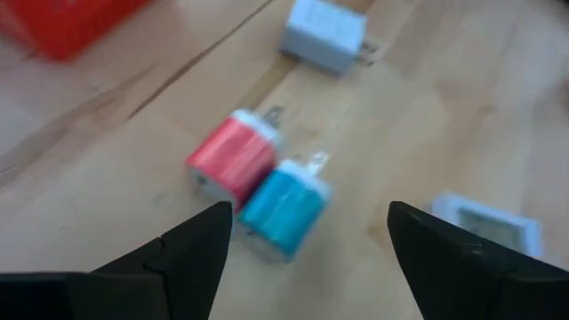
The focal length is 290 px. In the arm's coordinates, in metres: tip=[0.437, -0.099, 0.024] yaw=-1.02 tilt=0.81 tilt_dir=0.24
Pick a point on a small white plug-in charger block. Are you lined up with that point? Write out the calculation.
Small white plug-in charger block: at (324, 32)
Where the gripper would land if lowered straight down: (307, 216)
Offset right in the picture ≈ 0.017 m
Offset up in the picture ≈ 0.113 m
Picture right, in the arm's axes = (cos(yaw), sin(yaw)) = (cos(-1.02), sin(-1.02)) = (0.523, -0.852)
Picture up, in the arm's axes = (-sin(yaw), cos(yaw)) = (0.852, 0.523)
Move = offset right × picture right + offset up × picture up = 0.017 × (0.523, -0.852) + 0.113 × (0.852, 0.523) = (0.105, 0.045) m
Goal = tip + move = (0.437, -0.099) + (0.105, 0.045) = (0.542, -0.054) m
Distance to move = √(0.105² + 0.045²) = 0.114 m
Lined up (within 0.02 m)? 0.114 ≥ 0.02, so no
